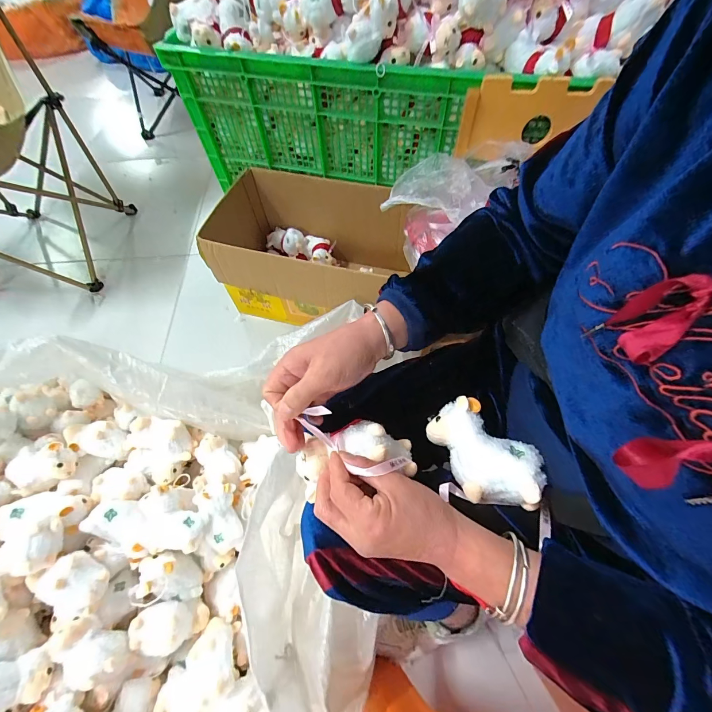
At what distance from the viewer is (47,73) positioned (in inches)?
63.23

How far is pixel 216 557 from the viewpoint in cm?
63.5

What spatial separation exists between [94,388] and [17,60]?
1.350 meters

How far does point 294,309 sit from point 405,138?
0.486 meters

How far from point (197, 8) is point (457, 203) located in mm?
666

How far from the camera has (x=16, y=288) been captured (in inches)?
44.06

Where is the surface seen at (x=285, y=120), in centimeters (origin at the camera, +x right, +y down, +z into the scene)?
(-16.6, -55.1, 77.6)

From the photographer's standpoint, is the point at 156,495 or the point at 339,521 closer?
the point at 339,521

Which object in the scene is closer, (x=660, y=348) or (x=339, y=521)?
(x=660, y=348)

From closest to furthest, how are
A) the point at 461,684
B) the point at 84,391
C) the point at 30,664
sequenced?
the point at 30,664 < the point at 461,684 < the point at 84,391

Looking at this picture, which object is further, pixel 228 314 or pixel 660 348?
pixel 228 314

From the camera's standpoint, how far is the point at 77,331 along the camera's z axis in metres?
1.046

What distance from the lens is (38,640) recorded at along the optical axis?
0.519 meters

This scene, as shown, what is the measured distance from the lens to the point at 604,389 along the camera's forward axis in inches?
9.45

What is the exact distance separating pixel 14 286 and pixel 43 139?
0.483 m

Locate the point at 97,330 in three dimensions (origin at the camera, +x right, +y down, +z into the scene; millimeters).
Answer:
(-816, -81, 1047)

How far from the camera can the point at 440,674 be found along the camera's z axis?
1.976ft

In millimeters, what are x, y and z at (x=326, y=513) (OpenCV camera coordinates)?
(-26, 138, 292)

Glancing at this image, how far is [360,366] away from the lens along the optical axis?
0.320m

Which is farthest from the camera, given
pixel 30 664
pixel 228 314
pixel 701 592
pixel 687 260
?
pixel 228 314

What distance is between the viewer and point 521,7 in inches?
22.71

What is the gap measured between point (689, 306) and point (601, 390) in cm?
7.9

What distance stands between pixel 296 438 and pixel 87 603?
516 millimetres
